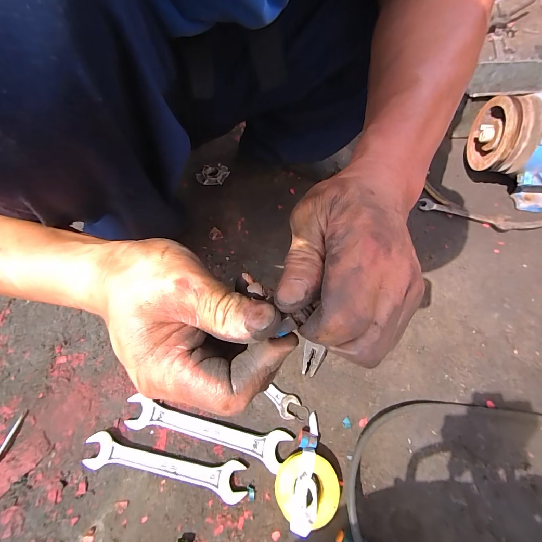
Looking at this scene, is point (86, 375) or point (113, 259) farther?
point (86, 375)

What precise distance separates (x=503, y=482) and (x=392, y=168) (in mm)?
420

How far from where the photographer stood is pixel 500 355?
442mm

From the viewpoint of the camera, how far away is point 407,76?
0.714 ft

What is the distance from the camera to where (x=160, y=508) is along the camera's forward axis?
1.159 feet

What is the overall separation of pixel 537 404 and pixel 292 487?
1.138 ft

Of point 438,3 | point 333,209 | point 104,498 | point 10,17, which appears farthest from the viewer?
point 104,498

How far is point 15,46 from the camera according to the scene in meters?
0.100

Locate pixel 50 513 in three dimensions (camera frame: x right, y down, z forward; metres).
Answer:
(-0.254, 0.278, 0.350)

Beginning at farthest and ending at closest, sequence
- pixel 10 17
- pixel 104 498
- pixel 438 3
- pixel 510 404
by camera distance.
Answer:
pixel 510 404
pixel 104 498
pixel 438 3
pixel 10 17

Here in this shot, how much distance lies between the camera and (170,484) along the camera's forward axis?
0.365 metres

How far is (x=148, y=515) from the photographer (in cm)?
35.0

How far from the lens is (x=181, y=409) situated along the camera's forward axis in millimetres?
406

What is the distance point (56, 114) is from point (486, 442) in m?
0.527

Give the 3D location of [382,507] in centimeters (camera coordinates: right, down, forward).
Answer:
(13.2, 28.0, 36.1)

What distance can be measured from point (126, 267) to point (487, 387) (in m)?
0.485

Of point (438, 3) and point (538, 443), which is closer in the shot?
point (438, 3)

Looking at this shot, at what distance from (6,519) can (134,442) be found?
0.151 metres

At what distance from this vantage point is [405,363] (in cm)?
43.4

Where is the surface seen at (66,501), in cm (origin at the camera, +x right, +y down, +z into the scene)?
(-23.8, 26.9, 35.5)

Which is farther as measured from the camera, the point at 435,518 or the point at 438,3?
the point at 435,518

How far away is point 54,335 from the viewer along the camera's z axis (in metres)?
0.447
